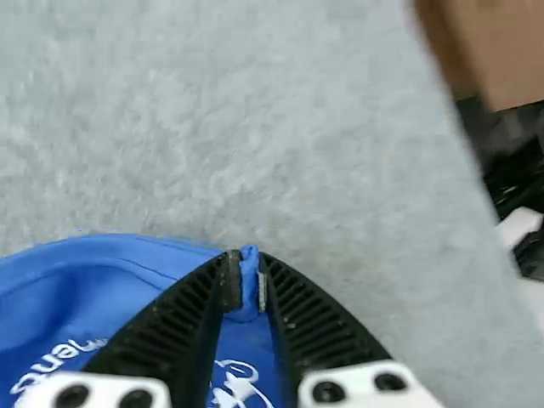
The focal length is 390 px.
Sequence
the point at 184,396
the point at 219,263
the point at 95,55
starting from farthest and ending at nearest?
the point at 95,55, the point at 219,263, the point at 184,396

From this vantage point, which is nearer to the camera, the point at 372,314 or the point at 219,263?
the point at 219,263

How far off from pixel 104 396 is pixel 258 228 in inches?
9.25

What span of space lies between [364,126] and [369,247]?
105mm

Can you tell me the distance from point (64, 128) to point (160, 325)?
217 mm

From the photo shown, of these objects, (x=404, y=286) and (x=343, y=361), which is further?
(x=404, y=286)

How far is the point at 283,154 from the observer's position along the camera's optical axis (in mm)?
316

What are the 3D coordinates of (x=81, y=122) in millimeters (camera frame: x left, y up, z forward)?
(124, 54, 268)

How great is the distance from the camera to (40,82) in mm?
261

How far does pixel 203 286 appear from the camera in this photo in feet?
0.375

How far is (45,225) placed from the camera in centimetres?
25.9

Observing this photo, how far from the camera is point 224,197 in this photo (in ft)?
0.974

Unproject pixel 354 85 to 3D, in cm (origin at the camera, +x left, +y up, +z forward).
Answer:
(-8.0, 9.9, 33.2)

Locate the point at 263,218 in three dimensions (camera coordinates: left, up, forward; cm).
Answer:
(-0.2, -1.4, 30.8)

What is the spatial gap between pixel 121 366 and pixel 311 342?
4.2 cm

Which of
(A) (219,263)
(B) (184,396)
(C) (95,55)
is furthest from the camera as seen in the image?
(C) (95,55)

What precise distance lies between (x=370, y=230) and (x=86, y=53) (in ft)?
0.853

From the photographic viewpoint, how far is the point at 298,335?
9.3cm

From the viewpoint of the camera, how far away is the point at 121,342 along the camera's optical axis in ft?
0.293

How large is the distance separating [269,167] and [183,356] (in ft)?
0.769

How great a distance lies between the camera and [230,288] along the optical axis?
0.124 meters

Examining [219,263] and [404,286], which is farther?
[404,286]

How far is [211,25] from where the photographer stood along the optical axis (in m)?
0.297
